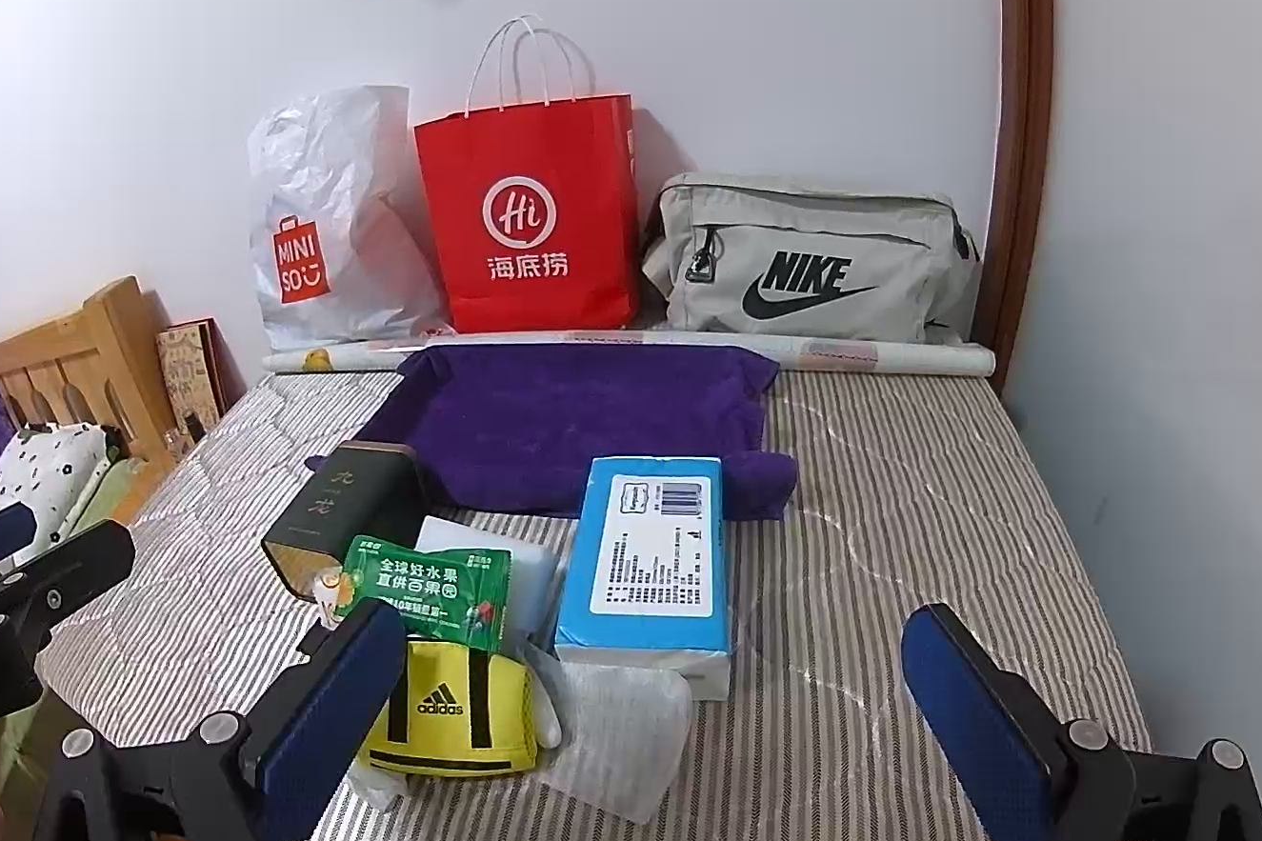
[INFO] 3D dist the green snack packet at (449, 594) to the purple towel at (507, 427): 0.248 m
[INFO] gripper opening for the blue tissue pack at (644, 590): 0.089 m
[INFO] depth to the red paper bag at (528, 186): 0.588 m
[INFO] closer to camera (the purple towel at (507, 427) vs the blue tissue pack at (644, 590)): the blue tissue pack
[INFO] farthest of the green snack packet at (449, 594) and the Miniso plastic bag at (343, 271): the Miniso plastic bag
